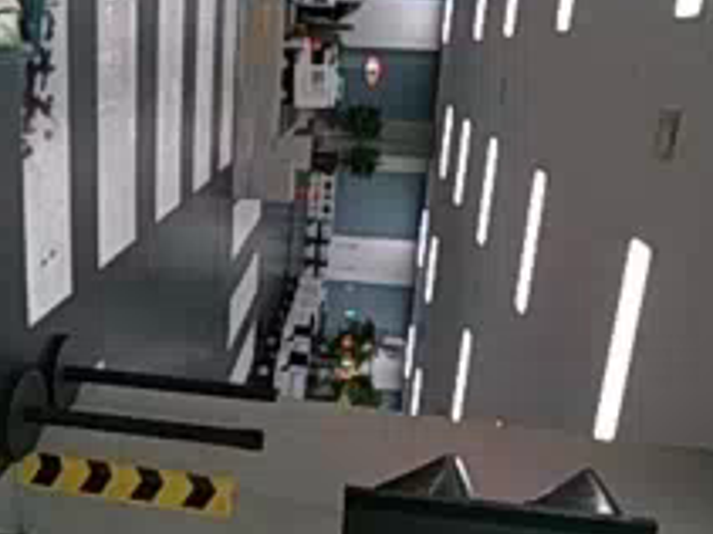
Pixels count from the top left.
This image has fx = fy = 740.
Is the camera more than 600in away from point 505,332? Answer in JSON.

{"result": false}

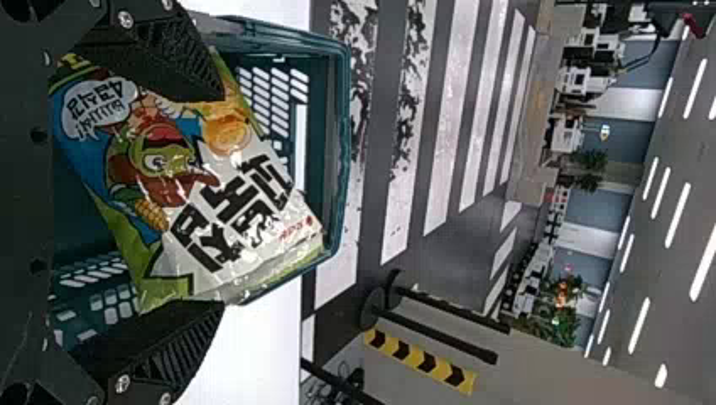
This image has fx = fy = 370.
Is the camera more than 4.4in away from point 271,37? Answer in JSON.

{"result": true}

